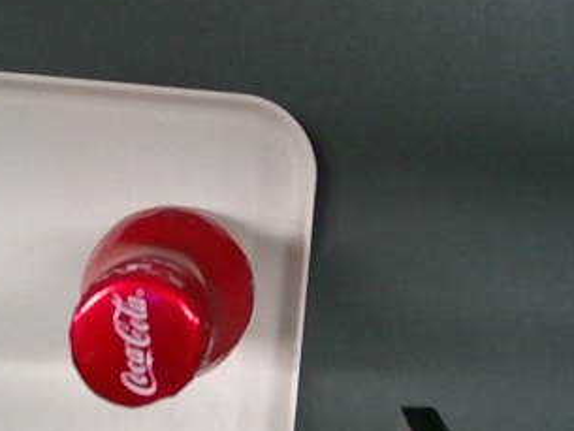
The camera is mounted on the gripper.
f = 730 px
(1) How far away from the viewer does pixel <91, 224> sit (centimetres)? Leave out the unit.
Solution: 31.8
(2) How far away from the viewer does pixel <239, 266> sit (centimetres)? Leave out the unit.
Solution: 21.7
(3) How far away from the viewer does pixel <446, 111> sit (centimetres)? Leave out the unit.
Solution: 33.8
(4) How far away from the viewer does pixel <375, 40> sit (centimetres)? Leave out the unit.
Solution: 33.4
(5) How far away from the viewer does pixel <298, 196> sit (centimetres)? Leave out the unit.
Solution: 32.6
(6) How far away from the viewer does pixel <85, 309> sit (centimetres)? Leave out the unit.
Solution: 14.3
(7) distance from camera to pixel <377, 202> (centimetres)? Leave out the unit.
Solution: 33.4
